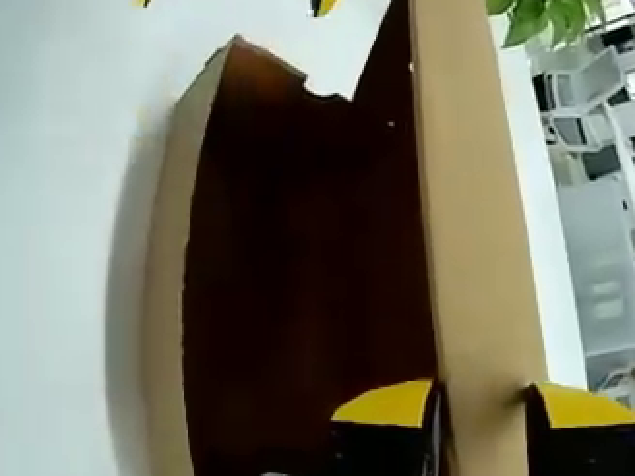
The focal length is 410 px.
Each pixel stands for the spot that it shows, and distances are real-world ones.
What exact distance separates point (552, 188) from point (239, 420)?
90.5 cm

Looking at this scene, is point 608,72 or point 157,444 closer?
point 157,444

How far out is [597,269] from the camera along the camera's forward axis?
2.718ft

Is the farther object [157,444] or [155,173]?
[155,173]

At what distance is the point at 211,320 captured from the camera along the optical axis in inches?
11.79

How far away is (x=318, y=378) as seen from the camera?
0.31 metres

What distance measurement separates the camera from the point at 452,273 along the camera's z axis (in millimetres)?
115

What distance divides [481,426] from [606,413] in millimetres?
38

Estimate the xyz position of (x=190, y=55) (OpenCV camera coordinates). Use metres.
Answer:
(-0.118, -0.145, 0.312)

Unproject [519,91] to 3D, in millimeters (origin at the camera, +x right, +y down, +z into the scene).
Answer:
(487, -368, 877)

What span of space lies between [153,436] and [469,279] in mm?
221

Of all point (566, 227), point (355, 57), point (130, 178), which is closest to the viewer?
point (130, 178)

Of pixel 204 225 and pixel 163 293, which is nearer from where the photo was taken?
pixel 163 293

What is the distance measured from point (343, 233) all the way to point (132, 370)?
7.93 inches

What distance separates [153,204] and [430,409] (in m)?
0.24

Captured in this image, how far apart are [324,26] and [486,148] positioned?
373mm

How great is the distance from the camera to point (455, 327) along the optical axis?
11.1 cm

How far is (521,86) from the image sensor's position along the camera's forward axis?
898mm

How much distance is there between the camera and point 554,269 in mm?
766

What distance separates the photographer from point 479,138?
0.421 feet

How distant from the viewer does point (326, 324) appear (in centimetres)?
32.6

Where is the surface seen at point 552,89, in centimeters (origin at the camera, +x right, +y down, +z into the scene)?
(136.2, -89.7, 202.4)

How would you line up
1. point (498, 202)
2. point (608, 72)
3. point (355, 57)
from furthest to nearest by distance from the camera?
point (608, 72) → point (355, 57) → point (498, 202)
